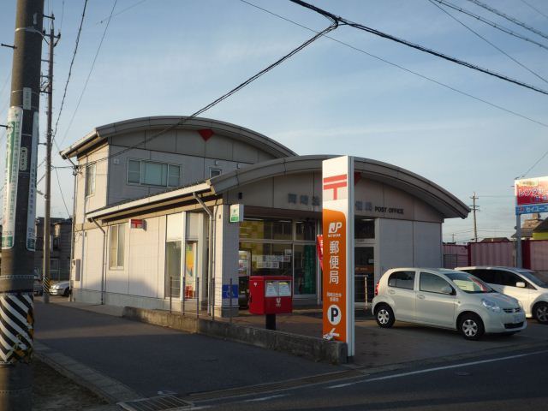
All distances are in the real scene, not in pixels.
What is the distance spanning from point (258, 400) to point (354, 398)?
134cm

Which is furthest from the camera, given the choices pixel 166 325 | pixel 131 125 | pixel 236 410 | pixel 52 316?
pixel 131 125

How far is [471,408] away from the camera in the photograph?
707 centimetres

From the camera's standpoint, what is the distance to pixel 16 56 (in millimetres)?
7094

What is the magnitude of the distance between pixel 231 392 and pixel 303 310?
34.3 ft

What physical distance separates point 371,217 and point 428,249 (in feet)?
10.5

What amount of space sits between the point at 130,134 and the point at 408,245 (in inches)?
501

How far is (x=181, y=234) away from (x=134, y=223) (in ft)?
10.2

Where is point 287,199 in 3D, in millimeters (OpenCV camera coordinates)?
(432, -209, 18016)

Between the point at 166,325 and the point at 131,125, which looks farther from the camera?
the point at 131,125

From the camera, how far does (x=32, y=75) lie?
23.2 ft

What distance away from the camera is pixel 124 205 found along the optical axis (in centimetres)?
2062

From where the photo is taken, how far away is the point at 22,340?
6703mm

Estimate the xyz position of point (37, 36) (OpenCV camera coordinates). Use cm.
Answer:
(-308, -220, 720)

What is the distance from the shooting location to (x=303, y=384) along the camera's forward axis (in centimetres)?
880

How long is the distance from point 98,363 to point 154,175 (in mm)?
15051

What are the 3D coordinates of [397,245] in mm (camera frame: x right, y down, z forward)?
(4600, 1480, 20594)

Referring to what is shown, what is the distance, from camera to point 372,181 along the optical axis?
20.0 metres

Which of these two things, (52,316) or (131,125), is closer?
(52,316)

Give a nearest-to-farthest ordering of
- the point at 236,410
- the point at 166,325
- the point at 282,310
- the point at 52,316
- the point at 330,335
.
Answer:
the point at 236,410
the point at 330,335
the point at 282,310
the point at 166,325
the point at 52,316

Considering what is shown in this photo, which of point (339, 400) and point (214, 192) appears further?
point (214, 192)

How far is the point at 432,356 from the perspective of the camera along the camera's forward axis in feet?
36.1

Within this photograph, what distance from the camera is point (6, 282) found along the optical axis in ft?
22.2
